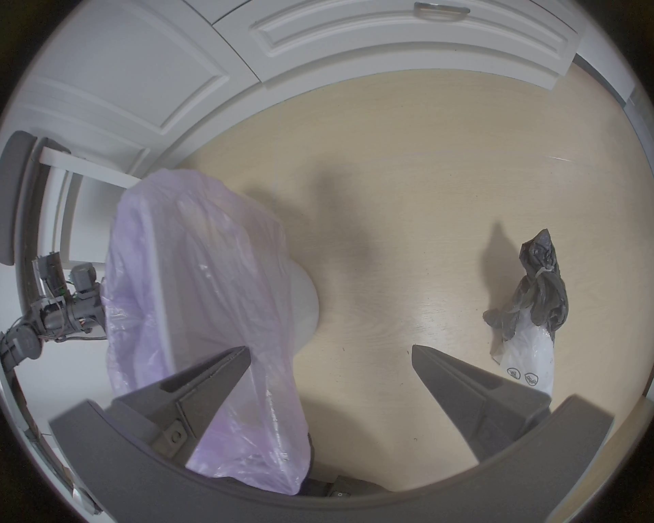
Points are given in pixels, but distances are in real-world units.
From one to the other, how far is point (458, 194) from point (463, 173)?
0.042 meters

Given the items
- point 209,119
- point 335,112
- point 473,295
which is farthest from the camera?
point 209,119

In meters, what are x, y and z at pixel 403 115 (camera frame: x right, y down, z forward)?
(0.147, -0.279, 0.260)

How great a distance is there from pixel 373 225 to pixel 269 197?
0.214 metres

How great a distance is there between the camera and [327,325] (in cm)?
28.0

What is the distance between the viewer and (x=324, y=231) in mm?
294

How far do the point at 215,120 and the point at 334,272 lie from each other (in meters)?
0.543

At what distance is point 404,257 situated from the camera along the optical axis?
0.821 ft

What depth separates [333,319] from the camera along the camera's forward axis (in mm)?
278

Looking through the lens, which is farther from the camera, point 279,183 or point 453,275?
point 279,183

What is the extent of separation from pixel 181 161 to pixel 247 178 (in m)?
0.444

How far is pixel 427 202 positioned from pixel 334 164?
175mm

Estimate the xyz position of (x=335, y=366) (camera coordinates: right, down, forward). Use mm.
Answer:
(14, 175, 270)

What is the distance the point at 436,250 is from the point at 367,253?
105 mm

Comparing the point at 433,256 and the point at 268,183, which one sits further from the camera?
the point at 268,183

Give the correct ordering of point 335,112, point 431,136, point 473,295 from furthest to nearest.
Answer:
point 335,112
point 431,136
point 473,295

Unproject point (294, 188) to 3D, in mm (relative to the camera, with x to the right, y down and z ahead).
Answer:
(-60, -140, 319)

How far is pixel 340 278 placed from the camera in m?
0.279

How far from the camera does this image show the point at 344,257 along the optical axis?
0.280 meters

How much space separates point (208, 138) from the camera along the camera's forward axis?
1.403 ft

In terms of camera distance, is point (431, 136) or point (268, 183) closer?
point (431, 136)

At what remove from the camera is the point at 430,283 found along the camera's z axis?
235mm

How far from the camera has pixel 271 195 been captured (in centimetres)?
33.6
